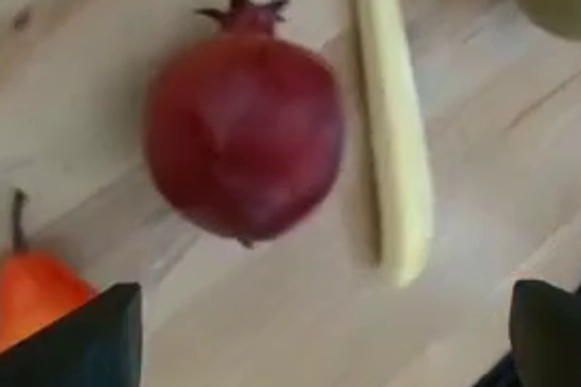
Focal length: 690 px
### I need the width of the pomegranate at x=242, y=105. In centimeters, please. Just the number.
4.4

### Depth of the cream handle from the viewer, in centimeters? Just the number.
20.1

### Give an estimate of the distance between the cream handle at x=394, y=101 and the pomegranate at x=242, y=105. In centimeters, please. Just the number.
7.5

